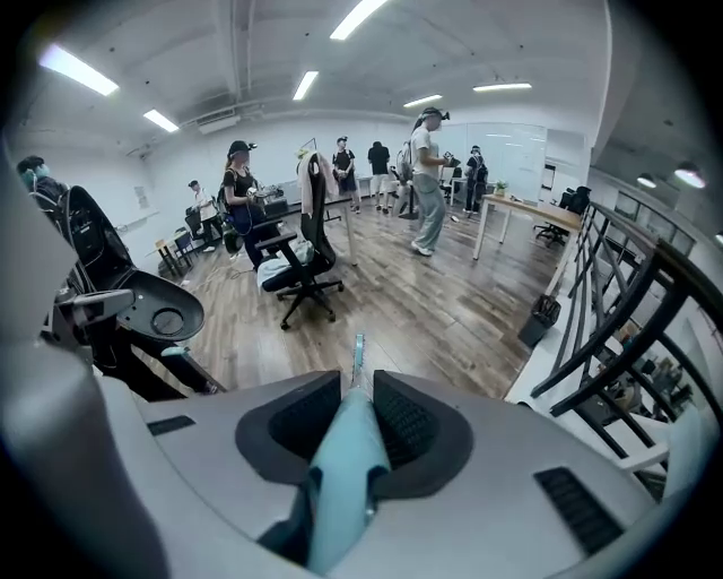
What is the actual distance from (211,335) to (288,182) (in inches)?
66.24

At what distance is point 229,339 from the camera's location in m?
1.257

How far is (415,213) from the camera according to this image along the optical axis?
11.567ft

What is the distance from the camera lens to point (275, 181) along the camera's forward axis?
3.921 metres

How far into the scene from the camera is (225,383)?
93.7 cm

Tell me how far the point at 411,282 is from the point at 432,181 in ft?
3.490

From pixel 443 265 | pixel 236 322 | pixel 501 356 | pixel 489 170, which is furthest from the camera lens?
pixel 489 170

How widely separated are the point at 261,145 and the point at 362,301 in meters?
4.910

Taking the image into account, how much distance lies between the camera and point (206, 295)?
6.092 ft

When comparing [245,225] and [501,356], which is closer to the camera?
[501,356]

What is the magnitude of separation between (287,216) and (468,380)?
5.926 feet

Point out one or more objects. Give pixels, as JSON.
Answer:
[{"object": "handle", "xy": [346, 464]}]

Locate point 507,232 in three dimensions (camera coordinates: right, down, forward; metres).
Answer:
(2.747, -1.007, 2.492)

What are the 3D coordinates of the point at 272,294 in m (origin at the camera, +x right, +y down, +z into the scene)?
(-0.925, 0.083, 1.716)

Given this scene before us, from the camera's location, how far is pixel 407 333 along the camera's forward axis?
1.177 meters

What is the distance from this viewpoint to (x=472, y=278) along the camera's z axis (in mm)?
1572

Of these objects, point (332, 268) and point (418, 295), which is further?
point (332, 268)

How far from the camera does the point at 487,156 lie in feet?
10.207
